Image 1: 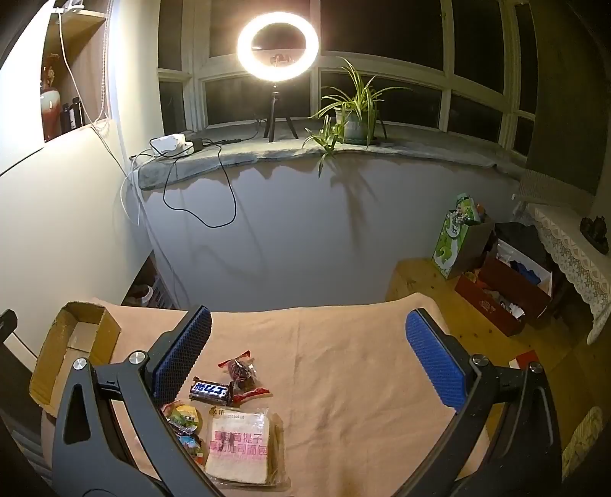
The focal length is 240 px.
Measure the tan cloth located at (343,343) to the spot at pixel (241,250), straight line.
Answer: 56.2 cm
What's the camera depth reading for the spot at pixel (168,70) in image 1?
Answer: 71.1 cm
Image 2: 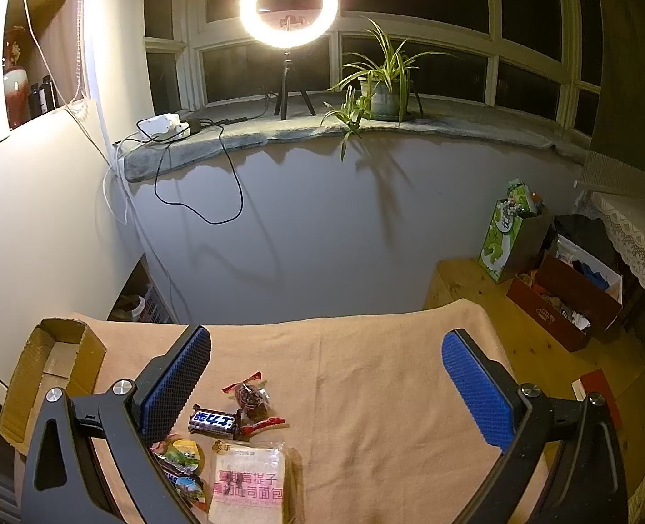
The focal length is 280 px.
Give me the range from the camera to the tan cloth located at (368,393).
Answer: 31.4 cm
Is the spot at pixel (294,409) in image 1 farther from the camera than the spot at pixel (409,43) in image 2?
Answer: no
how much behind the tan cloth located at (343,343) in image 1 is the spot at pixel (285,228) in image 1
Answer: 42.0 cm
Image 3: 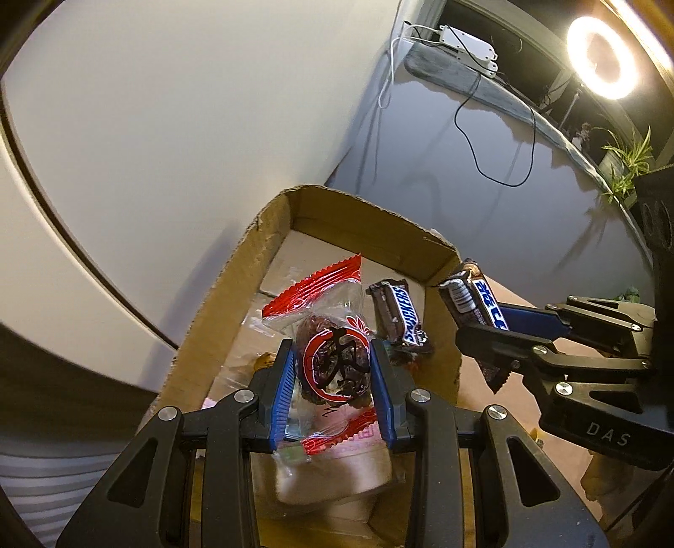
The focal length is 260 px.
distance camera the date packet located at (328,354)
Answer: 10.2 cm
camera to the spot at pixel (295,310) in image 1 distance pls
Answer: 40.9 cm
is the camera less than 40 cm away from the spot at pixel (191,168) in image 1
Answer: no
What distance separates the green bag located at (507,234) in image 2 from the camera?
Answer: 68.4 cm
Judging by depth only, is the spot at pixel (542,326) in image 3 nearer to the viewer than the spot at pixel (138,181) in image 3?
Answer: no
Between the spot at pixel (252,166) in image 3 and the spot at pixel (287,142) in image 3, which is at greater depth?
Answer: the spot at pixel (287,142) in image 3
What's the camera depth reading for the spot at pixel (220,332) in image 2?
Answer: 39.8 cm
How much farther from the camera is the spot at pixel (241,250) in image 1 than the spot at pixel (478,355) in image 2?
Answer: 72.7 cm
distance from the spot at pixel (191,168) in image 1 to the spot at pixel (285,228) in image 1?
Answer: 35.9 cm
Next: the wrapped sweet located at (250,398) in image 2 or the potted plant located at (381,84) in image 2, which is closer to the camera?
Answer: the wrapped sweet
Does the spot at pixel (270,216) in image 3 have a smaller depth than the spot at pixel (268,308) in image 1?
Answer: yes
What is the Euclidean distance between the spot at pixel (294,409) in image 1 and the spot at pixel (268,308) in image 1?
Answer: 74.5 cm
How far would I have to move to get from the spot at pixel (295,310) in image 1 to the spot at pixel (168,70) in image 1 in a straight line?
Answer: 114.2 cm
